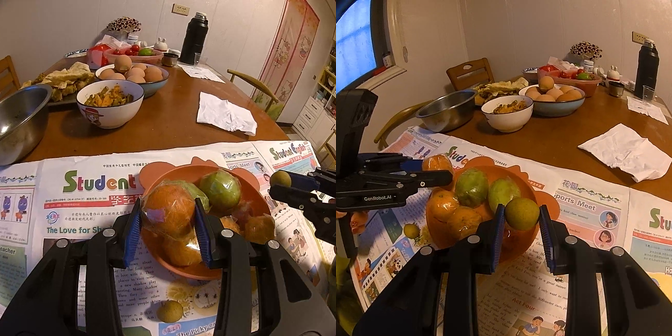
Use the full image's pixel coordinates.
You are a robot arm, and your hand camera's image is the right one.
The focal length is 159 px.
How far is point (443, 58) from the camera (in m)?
0.908
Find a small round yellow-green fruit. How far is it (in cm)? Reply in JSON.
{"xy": [522, 214], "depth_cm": 10.6}
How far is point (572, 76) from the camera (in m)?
0.531
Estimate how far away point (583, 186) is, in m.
0.212
